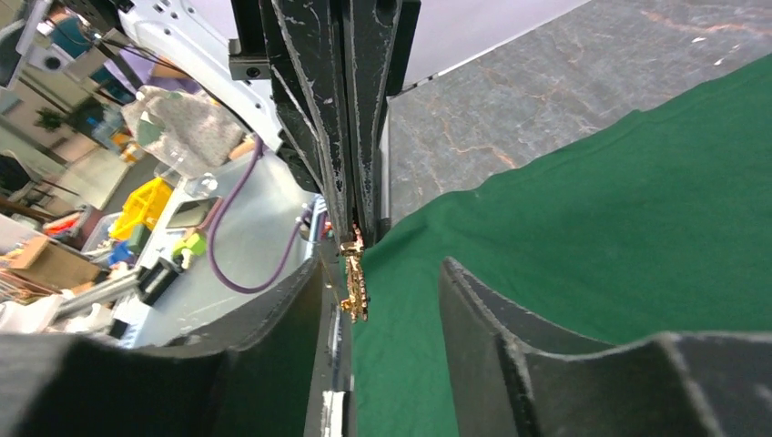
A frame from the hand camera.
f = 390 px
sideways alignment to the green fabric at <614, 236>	Right 201 mm.
